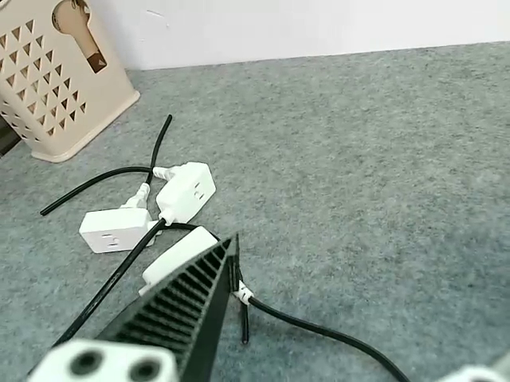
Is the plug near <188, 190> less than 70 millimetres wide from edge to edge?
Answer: Yes.
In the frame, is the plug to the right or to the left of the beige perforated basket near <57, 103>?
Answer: right
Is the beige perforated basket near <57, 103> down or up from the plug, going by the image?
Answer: up
